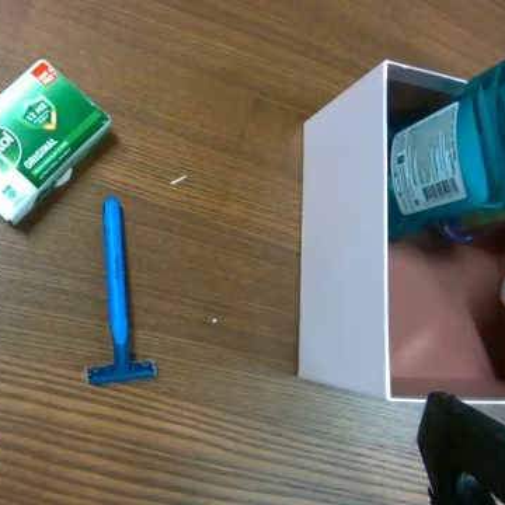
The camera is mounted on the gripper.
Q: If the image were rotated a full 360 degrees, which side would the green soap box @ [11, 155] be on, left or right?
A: Left.
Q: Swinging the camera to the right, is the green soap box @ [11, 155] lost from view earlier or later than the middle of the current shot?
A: Earlier.
